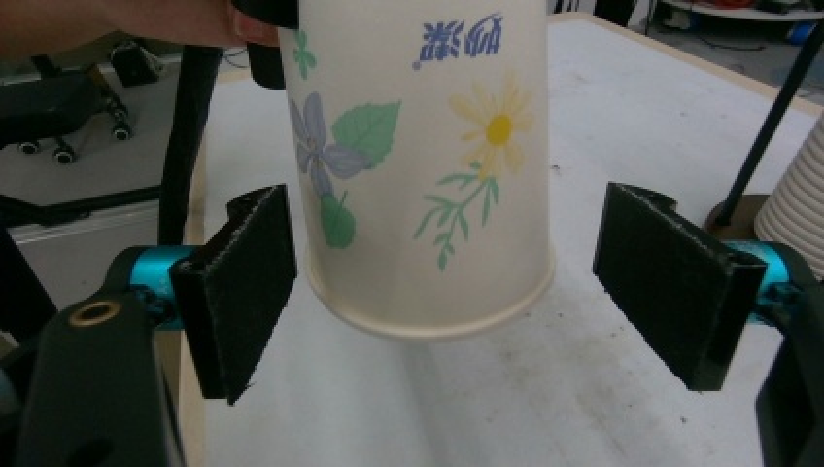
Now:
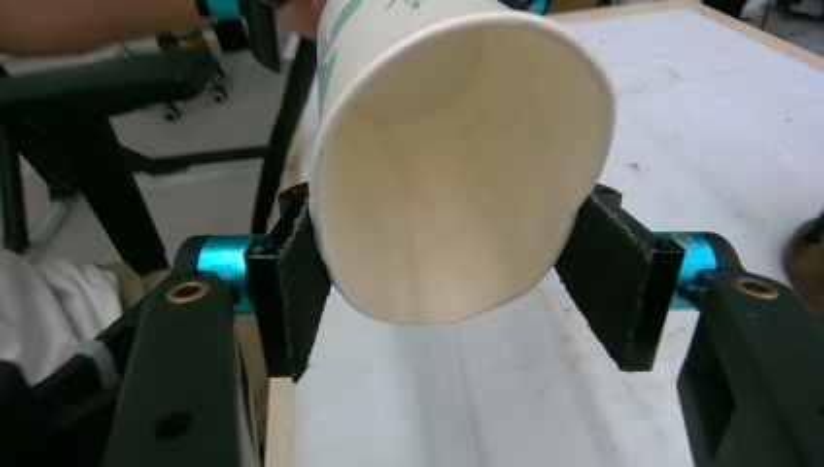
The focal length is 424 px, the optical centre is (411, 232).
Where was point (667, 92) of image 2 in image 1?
[576, 95]
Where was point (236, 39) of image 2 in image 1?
[137, 71]
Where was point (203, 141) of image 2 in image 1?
[106, 182]
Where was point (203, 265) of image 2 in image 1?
on the gripper
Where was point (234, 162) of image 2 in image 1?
[144, 202]
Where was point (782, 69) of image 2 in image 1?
[670, 69]
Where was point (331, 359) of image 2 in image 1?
[253, 418]
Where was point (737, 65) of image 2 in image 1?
[632, 67]
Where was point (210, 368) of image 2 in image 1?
on the gripper
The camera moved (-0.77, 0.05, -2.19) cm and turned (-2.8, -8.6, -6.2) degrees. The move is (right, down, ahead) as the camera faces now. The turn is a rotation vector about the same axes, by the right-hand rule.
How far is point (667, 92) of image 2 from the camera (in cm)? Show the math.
Match in image 1: (576, 95)
Lens distortion: small
Without the rotation = (576, 95) rotated by (2.8, 8.6, 6.2) degrees = (675, 84)
Parallax in x = 675 − 667 = 8 px, too small to triangulate
Depth ≈ 40.0 cm
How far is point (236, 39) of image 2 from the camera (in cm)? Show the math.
Match in image 1: (137, 71)
Lens distortion: small
Without the rotation = (137, 71) rotated by (2.8, 8.6, 6.2) degrees = (234, 36)
Parallax in y = 36 − 39 = -3 px, too small to triangulate
Depth ≈ 232.9 cm
